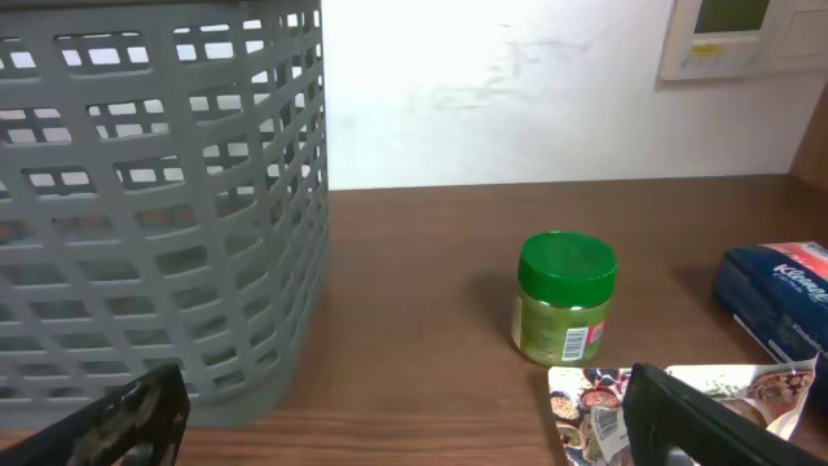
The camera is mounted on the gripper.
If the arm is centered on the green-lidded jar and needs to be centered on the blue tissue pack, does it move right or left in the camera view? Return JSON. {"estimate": "right"}
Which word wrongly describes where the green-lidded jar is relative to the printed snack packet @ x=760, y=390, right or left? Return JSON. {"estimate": "right"}
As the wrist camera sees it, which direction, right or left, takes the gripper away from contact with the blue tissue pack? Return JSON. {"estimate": "left"}
